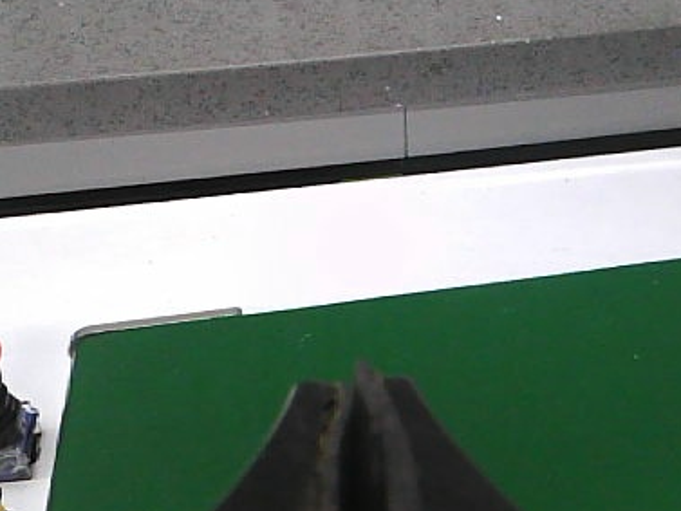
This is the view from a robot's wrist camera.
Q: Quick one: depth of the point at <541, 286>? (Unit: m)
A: approximately 0.413 metres
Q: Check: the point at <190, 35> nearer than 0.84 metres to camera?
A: yes
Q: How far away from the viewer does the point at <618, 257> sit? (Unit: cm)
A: approximately 52.5 centimetres
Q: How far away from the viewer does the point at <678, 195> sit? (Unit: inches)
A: approximately 22.2 inches
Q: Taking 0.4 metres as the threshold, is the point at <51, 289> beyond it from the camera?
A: yes
